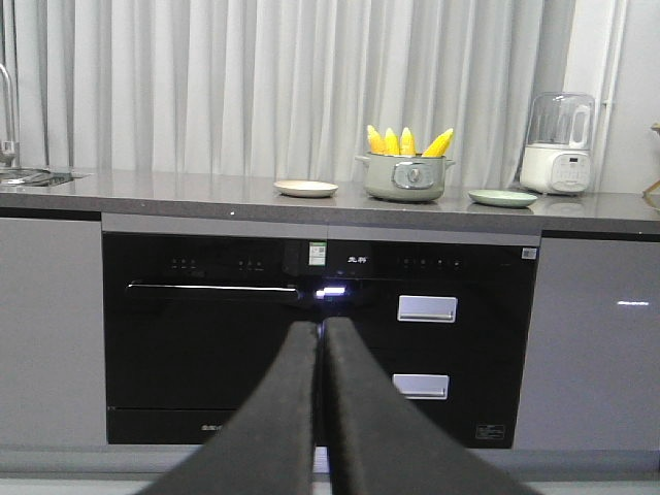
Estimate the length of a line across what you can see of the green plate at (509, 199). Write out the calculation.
Real size ≈ 18.6 cm
Endpoints: (470, 199), (537, 199)
Size in pixels = 537 - 470 = 67 px
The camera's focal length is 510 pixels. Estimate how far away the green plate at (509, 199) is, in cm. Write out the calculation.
Depth = focal length × real size / size in pixels = 510 × 18.6 / 67 = 141.6 cm
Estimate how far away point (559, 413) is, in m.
1.52
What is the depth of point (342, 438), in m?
0.08
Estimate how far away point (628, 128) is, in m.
1.98
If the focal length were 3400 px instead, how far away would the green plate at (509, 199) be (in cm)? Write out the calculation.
Depth = focal length × real size / size in pixels = 3400 × 18.6 / 67 = 943.9 cm
